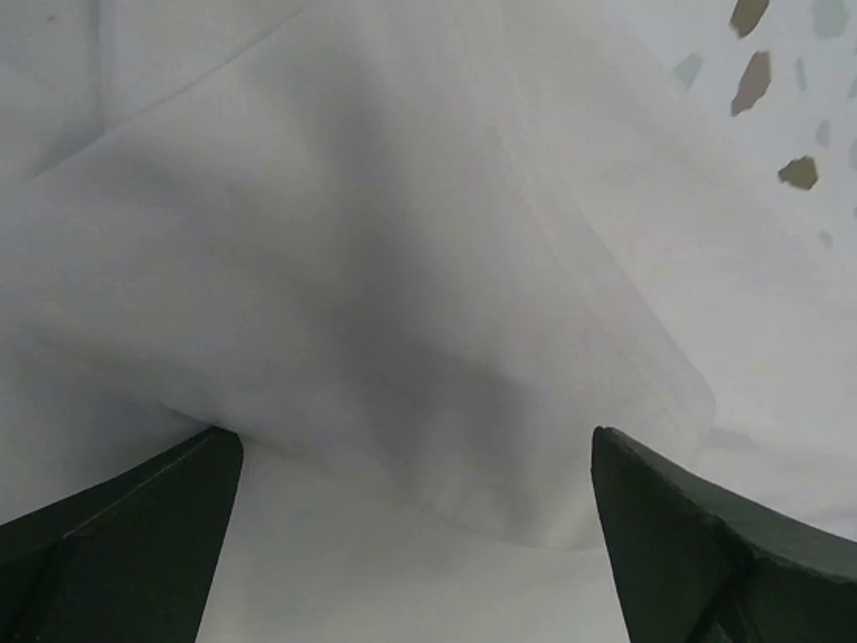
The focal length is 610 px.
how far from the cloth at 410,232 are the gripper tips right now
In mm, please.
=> 53
